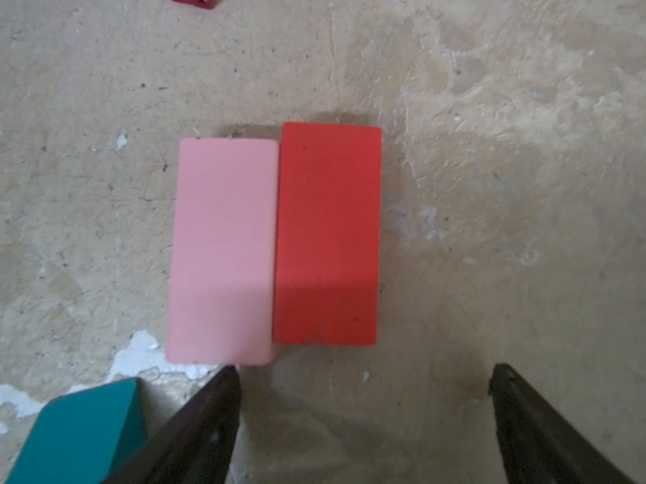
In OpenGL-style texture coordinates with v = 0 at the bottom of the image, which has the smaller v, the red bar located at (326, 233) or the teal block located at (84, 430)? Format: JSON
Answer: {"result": "the teal block"}
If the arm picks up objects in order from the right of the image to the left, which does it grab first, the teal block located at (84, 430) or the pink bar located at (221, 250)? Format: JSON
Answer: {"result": "the pink bar"}
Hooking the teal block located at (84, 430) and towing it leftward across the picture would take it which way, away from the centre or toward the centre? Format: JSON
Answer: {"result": "away from the centre"}
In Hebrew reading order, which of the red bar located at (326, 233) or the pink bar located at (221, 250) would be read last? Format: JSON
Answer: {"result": "the pink bar"}
